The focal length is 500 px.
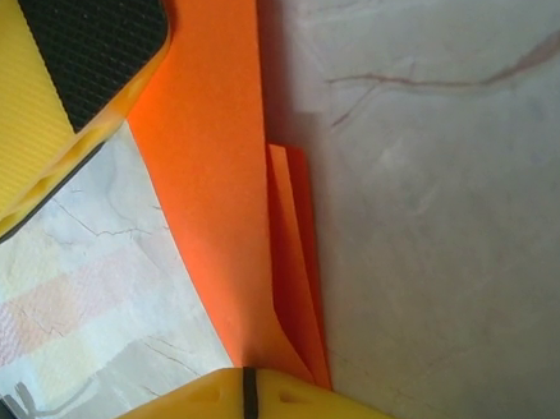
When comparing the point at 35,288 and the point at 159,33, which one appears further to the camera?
the point at 35,288

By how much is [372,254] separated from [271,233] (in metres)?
0.016

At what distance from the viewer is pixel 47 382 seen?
255 millimetres

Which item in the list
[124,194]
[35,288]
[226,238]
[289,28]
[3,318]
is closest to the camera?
[289,28]

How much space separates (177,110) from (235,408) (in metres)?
0.046

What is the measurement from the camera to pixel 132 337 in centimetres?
13.8

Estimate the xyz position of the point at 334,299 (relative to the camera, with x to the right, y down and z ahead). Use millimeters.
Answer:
(8, 13, 72)

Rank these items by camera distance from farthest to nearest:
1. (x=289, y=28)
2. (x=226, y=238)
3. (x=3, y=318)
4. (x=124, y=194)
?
(x=3, y=318) > (x=124, y=194) > (x=226, y=238) > (x=289, y=28)

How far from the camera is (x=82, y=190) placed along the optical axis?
4.88 inches

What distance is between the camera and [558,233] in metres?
0.047

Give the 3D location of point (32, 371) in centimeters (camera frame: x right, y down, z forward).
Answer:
(-14.1, 9.2, 27.6)

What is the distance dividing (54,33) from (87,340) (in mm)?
129

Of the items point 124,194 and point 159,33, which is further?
point 124,194

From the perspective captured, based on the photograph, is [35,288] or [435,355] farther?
[35,288]

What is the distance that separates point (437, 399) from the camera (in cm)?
6.5

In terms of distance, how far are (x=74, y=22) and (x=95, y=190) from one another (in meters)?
0.055

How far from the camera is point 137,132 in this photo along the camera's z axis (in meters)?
0.089

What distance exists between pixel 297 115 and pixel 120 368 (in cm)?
12.2

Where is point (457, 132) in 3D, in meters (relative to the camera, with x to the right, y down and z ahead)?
(0.017, -0.008, 0.050)

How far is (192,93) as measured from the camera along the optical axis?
74 mm

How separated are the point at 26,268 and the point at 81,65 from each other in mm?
153

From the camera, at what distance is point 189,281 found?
10.1 cm

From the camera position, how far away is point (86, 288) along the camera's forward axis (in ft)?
0.491
